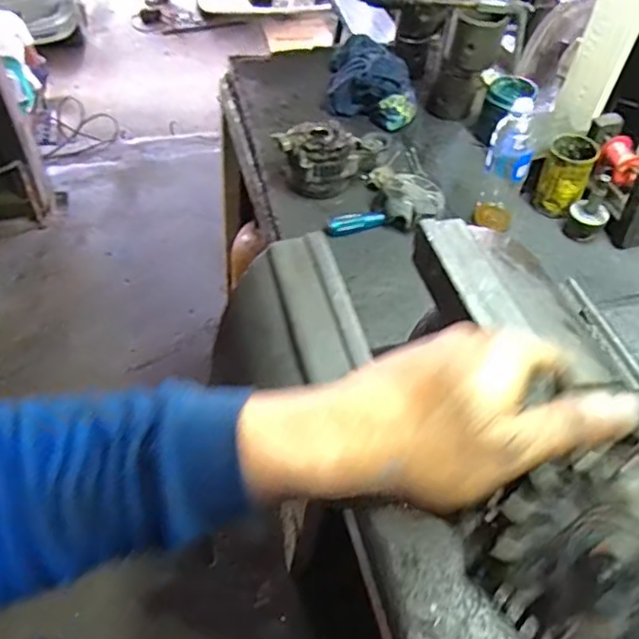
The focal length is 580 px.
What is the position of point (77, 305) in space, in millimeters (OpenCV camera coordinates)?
(-757, -44, 1822)

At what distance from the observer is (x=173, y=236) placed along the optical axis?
6.983 feet

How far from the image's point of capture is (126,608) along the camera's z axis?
1294 mm

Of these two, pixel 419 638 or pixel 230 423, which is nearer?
pixel 230 423

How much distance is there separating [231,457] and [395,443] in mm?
70

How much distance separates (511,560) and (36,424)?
0.219m

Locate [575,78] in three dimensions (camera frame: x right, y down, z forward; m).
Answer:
(0.531, -0.499, 1.209)

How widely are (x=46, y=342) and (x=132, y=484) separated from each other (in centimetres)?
172.4

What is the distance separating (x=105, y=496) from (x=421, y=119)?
1080 mm

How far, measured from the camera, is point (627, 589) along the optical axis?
215 mm

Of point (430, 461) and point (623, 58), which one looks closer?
point (430, 461)

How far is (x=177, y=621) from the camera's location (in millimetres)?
1296

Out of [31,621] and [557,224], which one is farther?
[31,621]

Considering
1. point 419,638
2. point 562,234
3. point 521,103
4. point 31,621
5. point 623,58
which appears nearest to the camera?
point 419,638

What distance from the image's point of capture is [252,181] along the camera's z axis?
1.082 metres

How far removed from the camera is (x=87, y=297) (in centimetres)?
183.7

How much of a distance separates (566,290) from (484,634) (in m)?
0.353

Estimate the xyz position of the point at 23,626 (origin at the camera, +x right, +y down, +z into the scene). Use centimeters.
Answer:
(-61.9, 64.1, 121.8)

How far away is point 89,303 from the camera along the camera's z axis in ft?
6.029

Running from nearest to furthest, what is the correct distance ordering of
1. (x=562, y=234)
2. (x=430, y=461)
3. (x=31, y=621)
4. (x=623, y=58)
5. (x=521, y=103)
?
(x=430, y=461) → (x=521, y=103) → (x=562, y=234) → (x=623, y=58) → (x=31, y=621)

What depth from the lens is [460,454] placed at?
0.241 metres

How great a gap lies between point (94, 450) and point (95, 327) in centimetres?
168.6

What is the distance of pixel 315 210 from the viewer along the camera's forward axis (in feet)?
3.280
